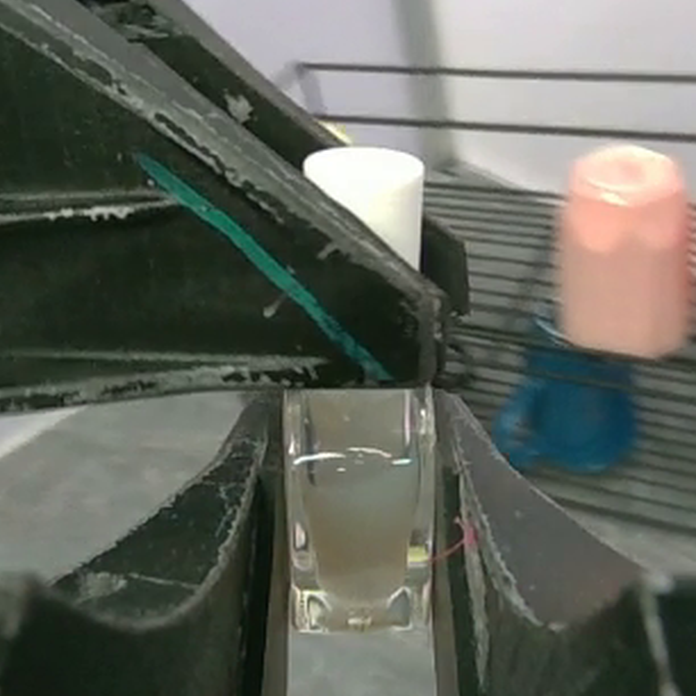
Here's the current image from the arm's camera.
Query: After a left-right mirror of this image, would the blue mug seen at [567, 419] sit in the left or right half?
1. left
2. right
Result: 1
Query: Scanning the photo bottom row first and moving up, which gets encountered earlier, the blue mug seen at [567, 419] or the pink mug seen at [622, 249]?
1. the pink mug
2. the blue mug
Result: 2
